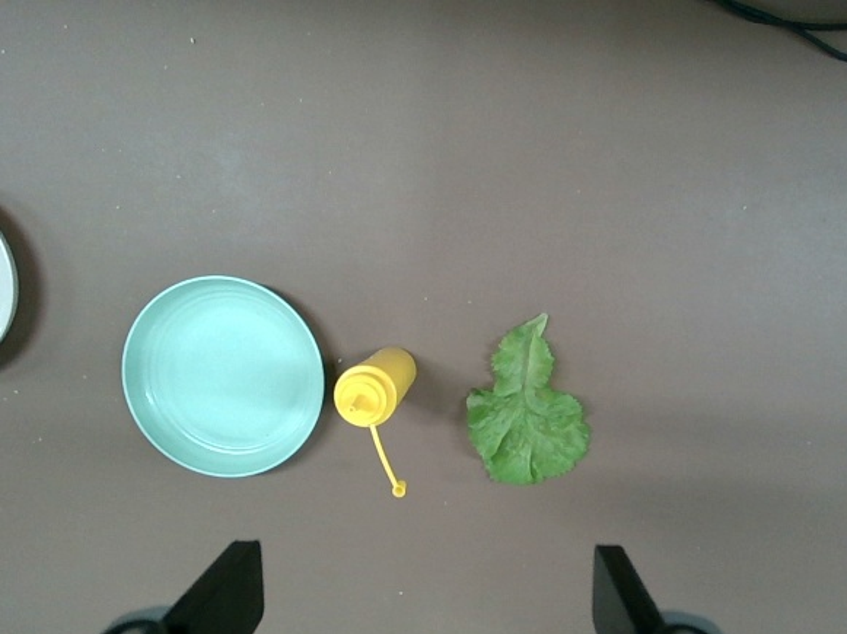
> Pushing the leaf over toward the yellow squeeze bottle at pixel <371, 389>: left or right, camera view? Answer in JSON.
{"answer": "left"}
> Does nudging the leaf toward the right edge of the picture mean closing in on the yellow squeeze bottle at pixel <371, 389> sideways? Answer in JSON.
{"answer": "no"}
